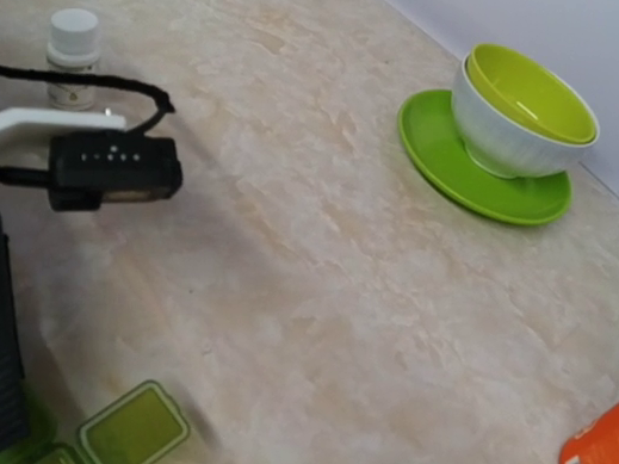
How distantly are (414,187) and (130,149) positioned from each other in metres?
0.245

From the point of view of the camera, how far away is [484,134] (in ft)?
1.379

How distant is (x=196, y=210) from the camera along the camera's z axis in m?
0.354

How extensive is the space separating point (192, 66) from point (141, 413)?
29.0cm

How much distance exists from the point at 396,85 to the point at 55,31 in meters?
0.295

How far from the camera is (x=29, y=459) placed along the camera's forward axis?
0.707ft

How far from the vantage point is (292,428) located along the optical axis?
11.01 inches

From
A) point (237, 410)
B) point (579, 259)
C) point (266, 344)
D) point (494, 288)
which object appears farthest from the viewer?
point (579, 259)

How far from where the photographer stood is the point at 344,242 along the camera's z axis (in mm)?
372

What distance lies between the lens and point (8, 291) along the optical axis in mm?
189

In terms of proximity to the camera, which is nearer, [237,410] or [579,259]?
[237,410]

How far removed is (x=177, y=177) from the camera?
24.2 centimetres

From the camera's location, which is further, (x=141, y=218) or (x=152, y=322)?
(x=141, y=218)

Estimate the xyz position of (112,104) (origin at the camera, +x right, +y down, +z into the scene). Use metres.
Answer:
(-0.132, -0.085, 0.395)

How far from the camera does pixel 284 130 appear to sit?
43.0 cm

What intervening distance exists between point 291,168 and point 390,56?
0.696 feet

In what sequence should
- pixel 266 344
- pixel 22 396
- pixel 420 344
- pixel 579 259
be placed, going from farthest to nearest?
pixel 579 259 → pixel 420 344 → pixel 266 344 → pixel 22 396

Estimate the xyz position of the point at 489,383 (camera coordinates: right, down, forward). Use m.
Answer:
(0.102, 0.086, 0.332)

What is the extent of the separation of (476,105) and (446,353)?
181 millimetres

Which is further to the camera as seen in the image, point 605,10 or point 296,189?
point 605,10

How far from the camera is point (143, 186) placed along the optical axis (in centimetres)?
23.6

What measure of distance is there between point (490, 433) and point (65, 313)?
0.228 m

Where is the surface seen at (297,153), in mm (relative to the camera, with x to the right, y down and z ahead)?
(-8, -54, 417)
